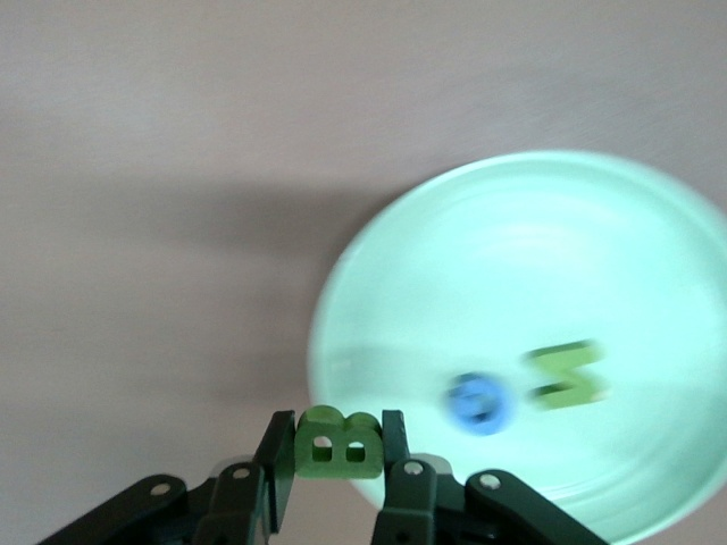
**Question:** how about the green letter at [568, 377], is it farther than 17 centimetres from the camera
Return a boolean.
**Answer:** True

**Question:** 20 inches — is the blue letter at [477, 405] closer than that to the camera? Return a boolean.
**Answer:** True

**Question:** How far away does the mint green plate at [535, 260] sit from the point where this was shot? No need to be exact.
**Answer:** I'd estimate 21 centimetres.

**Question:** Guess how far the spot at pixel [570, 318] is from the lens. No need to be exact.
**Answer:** About 21 centimetres.

